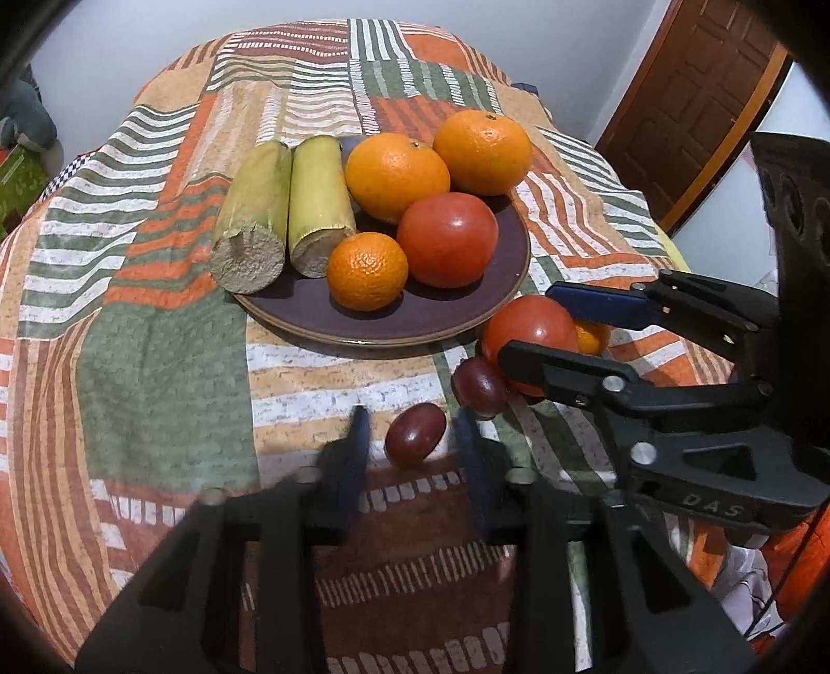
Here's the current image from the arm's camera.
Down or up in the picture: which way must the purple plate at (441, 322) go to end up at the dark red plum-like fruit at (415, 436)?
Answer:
down
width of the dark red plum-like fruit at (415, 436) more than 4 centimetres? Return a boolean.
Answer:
false
